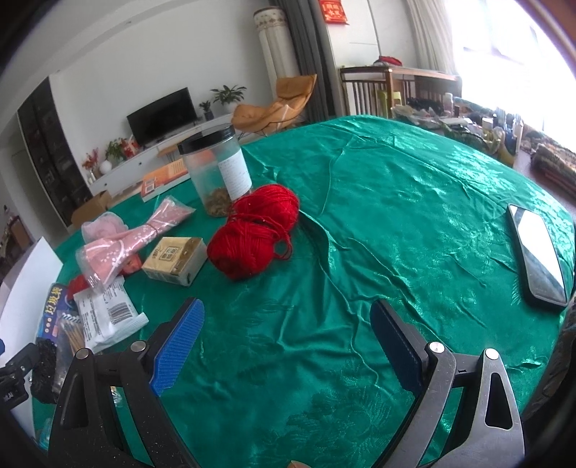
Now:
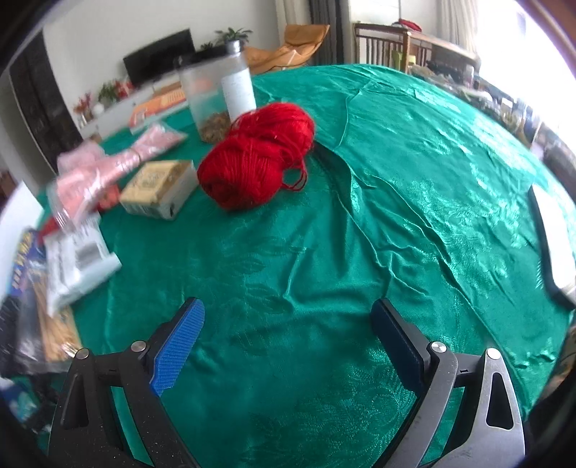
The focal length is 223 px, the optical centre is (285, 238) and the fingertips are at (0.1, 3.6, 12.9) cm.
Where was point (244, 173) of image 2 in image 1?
[242, 252]
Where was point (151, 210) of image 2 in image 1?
[171, 278]
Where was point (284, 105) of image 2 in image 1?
[270, 189]
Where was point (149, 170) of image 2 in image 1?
[167, 244]
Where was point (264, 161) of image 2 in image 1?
[256, 240]
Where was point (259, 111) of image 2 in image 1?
[250, 197]
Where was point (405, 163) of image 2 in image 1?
[378, 220]
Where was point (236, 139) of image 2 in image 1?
[234, 224]
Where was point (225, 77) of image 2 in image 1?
[222, 161]
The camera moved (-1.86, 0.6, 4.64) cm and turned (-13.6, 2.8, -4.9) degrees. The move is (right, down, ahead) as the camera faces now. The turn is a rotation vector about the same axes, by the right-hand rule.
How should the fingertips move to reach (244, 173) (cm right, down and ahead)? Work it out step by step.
In image 1: (242, 252)
Lens distortion: too large to triangulate
Depth: about 13.9 cm
Right of the camera: about -2.6 cm
Down from the camera: about -4.2 cm
From the fingertips = (right, down, depth) - fingertips = (-2.6, -4.2, 13.9) - (0.1, 3.6, 12.9) = (-2.7, -7.8, 1.0) cm
Between the fingers? no
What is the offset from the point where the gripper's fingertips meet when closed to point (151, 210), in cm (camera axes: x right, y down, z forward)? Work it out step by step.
In image 1: (171, 278)
Lens distortion: too large to triangulate
Depth: about 17.0 cm
Right of the camera: about -11.8 cm
Down from the camera: about -2.5 cm
From the fingertips = (right, down, depth) - fingertips = (-11.8, -2.5, 17.0) - (0.1, 3.6, 12.9) = (-11.9, -6.1, 4.1) cm
Between the fingers? no
